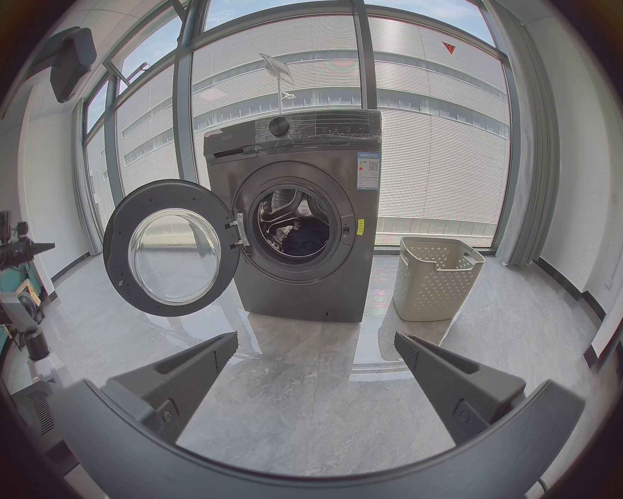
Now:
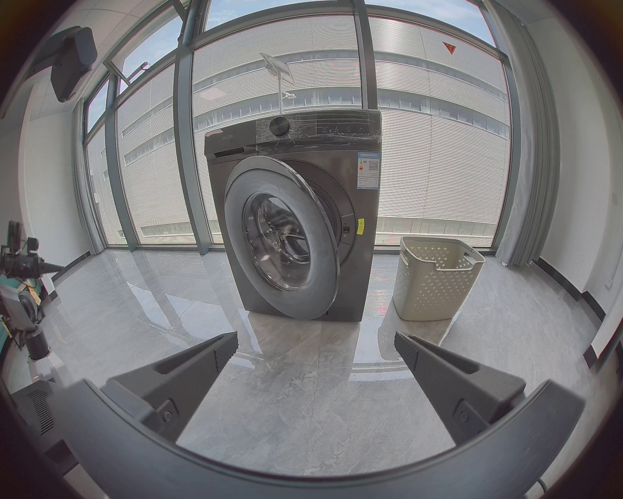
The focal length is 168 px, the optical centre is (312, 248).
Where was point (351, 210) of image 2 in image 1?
[351, 210]
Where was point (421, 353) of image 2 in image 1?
on the gripper
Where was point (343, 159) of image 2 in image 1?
[343, 160]
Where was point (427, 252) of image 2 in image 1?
[427, 252]
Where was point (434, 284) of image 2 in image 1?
[434, 284]
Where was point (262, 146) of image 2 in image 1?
[262, 146]
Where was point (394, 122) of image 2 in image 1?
[393, 122]
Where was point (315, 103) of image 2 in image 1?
[315, 104]
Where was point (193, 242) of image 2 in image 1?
[192, 242]
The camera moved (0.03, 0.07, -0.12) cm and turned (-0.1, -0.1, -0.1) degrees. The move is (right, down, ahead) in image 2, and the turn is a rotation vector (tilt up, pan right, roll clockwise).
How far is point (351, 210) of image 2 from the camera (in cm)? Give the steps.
In image 1: (351, 210)
Lens distortion: small
Without the rotation = (351, 210) rotated by (0.1, 0.1, 0.1) degrees = (351, 210)
Shift in x = 351 - 351 = 0 px, too small to triangulate
Estimated depth ≈ 51.9 cm
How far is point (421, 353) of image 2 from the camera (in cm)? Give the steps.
In image 1: it moves with the camera, so can't triangulate
Estimated depth ≈ 6.9 cm
